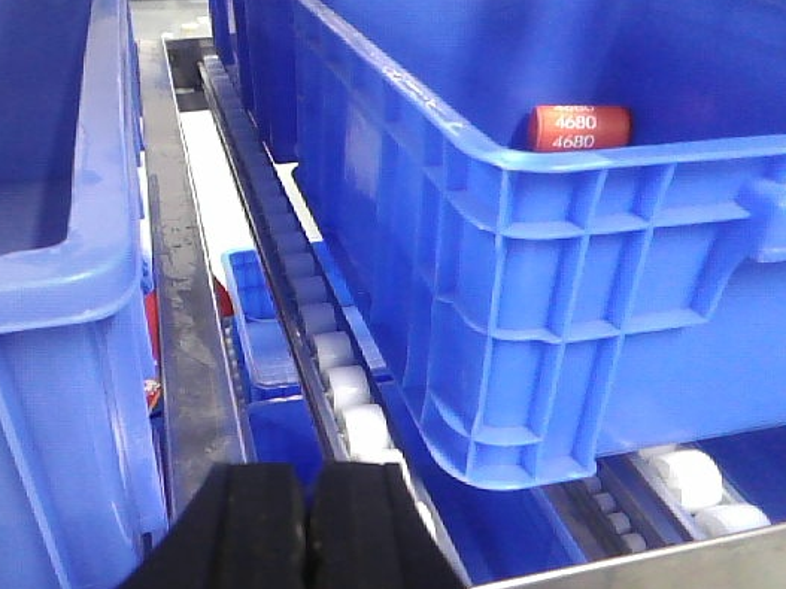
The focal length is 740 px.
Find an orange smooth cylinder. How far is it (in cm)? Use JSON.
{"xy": [560, 128], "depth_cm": 66.3}
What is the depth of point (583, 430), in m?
0.328
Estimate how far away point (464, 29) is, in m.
0.626
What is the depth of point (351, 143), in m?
0.455
